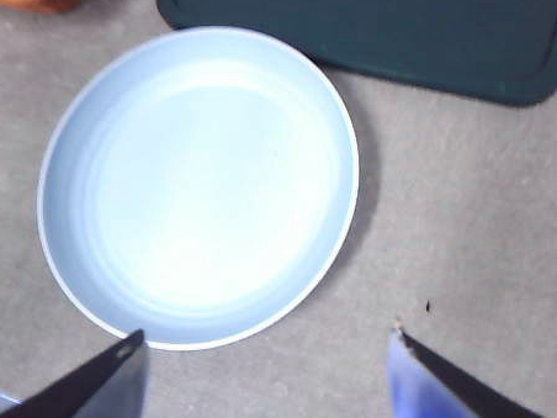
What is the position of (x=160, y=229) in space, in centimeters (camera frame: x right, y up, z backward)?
(-7.6, -1.4, -35.7)

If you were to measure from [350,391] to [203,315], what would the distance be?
0.097 meters

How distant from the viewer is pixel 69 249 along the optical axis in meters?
0.355

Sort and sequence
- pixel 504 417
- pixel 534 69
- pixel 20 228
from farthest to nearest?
pixel 20 228, pixel 534 69, pixel 504 417

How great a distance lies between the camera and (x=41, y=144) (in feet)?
1.296

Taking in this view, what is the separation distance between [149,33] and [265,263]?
190 millimetres

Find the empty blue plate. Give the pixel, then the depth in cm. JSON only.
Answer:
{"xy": [196, 184], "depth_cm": 36.0}

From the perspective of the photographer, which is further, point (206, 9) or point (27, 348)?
point (206, 9)

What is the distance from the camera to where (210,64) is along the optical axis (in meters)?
0.371

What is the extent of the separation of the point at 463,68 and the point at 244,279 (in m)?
0.182

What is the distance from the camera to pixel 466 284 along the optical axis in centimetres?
30.7

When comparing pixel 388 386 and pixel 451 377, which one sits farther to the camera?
pixel 388 386

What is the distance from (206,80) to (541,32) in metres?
0.207

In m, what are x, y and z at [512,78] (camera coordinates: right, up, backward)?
(0.136, 0.076, -0.331)

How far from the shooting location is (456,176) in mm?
325

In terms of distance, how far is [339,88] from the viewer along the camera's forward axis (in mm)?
358

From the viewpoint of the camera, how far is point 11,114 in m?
0.407

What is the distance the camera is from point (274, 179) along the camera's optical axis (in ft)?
1.146
